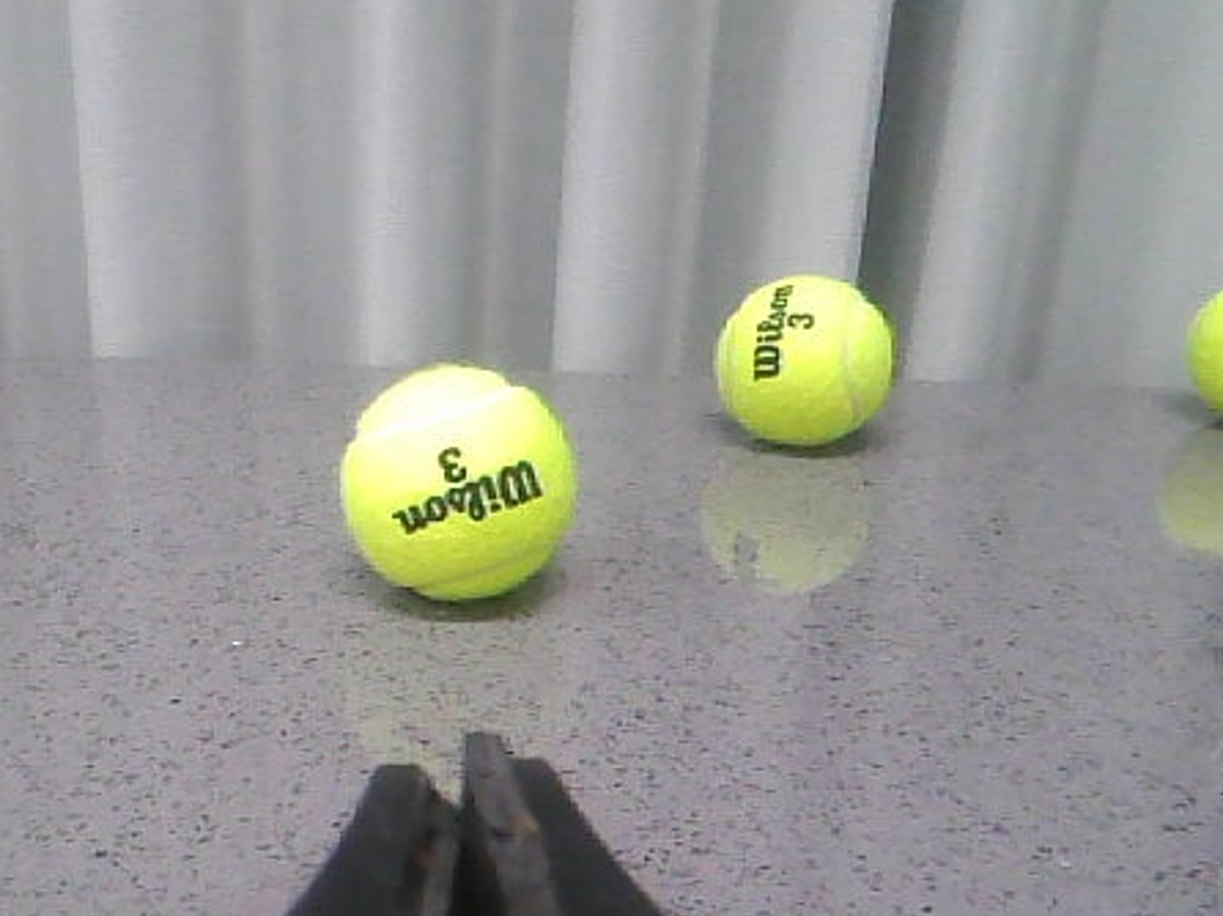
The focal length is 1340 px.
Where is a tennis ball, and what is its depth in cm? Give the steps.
Position in the image: (456, 462)
Opposite edges: (341, 482), (574, 482)
Apparent size = 574 − 341 = 233 px
Actual size ≈ 6.6 cm
Depth = focal length × actual size / apparent size = 1340 × 6.6 / 233 = 38.0 cm
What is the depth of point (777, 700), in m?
0.34
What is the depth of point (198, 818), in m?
0.29
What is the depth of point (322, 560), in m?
0.43
